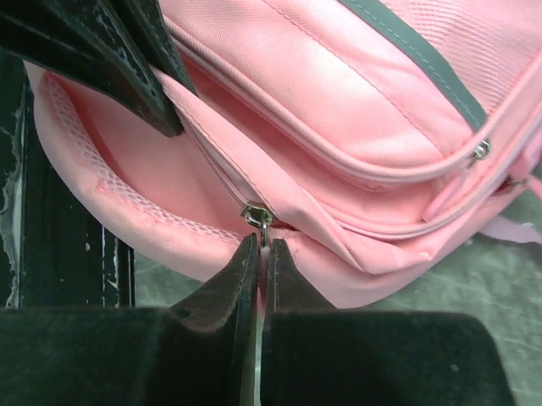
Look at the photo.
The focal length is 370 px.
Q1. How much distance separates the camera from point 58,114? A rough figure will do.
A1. 0.16 m

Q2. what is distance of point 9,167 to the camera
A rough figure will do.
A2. 0.25 m

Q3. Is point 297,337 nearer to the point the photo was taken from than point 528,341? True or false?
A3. true

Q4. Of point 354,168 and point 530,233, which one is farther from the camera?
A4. point 530,233

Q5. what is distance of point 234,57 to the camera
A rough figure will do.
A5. 0.15 m

